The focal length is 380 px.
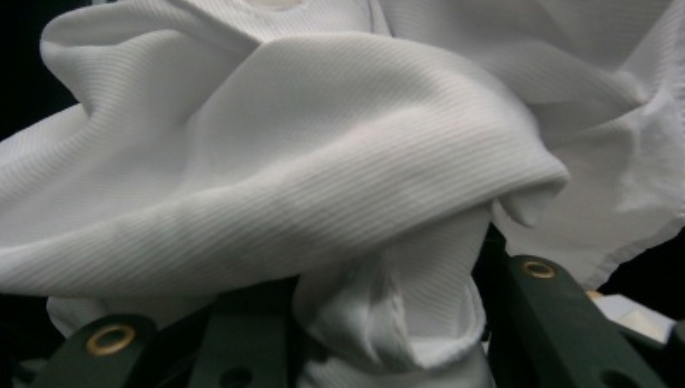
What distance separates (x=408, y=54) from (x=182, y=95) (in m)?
0.048

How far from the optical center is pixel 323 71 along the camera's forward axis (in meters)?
0.063

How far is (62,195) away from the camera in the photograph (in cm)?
7.5

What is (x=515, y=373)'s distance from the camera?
6.9cm

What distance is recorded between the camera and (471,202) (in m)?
0.059

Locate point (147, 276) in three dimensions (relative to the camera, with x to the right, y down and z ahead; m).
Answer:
(-0.032, 0.014, 0.062)

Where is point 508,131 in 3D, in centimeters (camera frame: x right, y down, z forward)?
(2.7, -1.0, 6.1)

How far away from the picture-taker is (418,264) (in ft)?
0.208

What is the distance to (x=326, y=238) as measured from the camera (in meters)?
0.057

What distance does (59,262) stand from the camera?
0.204 feet

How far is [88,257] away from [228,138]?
0.102 ft

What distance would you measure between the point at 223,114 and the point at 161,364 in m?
0.045

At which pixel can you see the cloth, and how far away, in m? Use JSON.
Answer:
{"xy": [318, 157], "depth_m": 0.059}

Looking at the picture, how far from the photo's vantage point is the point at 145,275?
0.202 ft
